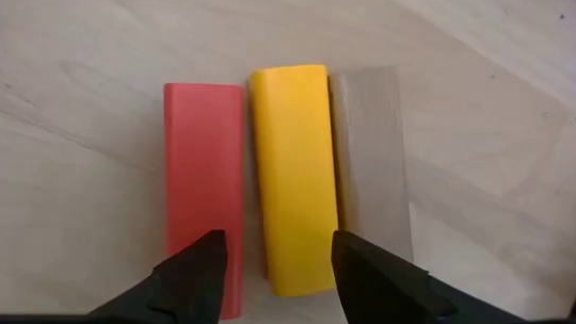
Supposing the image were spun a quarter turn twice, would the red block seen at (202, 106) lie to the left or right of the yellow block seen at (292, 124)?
Right.
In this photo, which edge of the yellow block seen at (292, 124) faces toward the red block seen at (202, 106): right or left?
Left.
